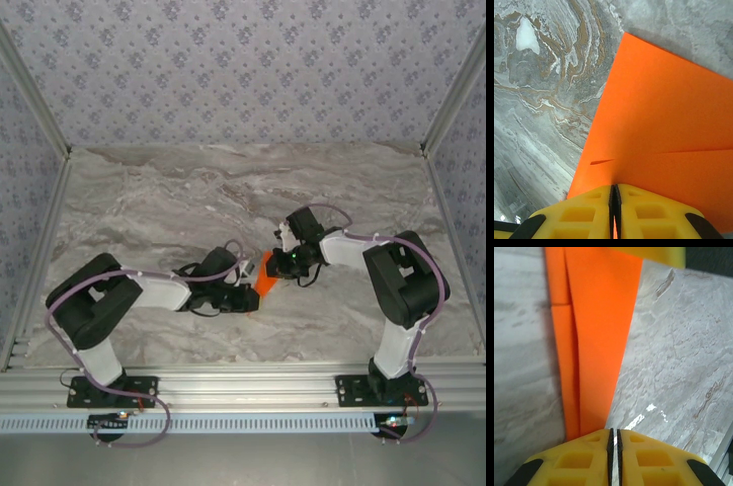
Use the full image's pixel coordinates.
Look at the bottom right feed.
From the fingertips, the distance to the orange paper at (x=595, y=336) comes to 5.0cm.
